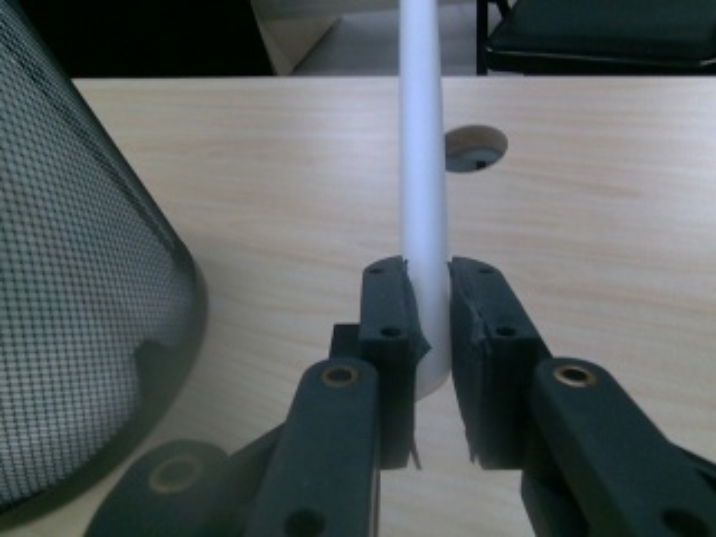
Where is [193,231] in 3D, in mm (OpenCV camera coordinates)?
(-113, -26, 344)

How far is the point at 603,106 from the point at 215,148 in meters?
0.296

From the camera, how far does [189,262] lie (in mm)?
282

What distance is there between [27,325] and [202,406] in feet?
0.284

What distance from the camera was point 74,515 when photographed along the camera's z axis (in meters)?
0.228

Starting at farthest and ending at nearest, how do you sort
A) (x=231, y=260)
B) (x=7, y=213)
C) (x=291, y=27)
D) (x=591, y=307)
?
(x=291, y=27) → (x=231, y=260) → (x=591, y=307) → (x=7, y=213)

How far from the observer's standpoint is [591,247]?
0.242 meters

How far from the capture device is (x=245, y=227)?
331mm

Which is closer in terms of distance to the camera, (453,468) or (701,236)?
(453,468)

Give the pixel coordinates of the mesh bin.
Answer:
(23, 291)

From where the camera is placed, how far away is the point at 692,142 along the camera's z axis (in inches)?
10.55

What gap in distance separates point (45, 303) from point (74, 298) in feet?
0.039

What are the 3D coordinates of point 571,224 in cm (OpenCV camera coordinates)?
(11.5, -2.4, 25.5)

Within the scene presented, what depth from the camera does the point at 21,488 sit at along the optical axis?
22.3 centimetres

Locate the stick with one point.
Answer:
[424, 144]

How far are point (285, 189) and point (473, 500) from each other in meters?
0.238

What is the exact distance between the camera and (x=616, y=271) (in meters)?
0.229

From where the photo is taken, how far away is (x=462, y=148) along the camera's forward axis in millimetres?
331

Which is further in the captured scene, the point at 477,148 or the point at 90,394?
the point at 477,148
